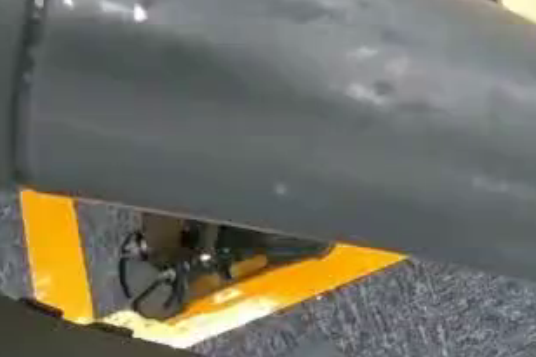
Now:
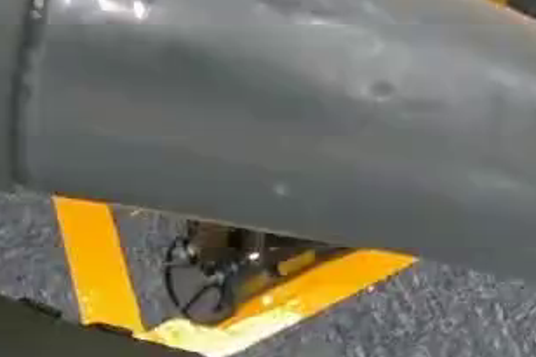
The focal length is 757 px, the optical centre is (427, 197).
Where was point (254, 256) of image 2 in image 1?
[205, 257]
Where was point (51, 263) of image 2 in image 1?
[9, 243]
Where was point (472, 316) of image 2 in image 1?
[414, 333]
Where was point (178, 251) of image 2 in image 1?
[132, 245]
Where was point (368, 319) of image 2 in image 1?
[313, 327]
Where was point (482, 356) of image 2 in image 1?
out of view
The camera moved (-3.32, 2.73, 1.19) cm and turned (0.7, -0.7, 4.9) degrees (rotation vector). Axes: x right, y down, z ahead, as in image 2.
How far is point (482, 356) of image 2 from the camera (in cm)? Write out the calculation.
Same point in image 1: out of view, so can't triangulate
Depth ~ 68.6 cm
